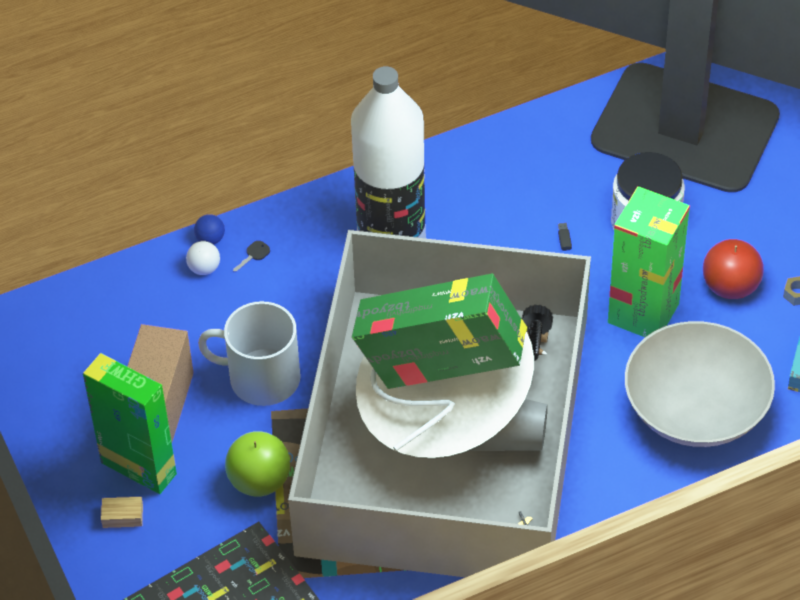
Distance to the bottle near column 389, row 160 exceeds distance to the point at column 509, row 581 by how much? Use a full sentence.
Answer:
Relative to the camera, the bottle near column 389, row 160 is deeper than the point at column 509, row 581 by 0.71 m.
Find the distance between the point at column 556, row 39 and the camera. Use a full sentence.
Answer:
The distance from the camera to the point at column 556, row 39 is 4.57 m.
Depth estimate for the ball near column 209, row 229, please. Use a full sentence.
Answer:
The ball near column 209, row 229 is at a depth of 3.20 m.
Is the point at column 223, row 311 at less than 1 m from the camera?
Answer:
Nope
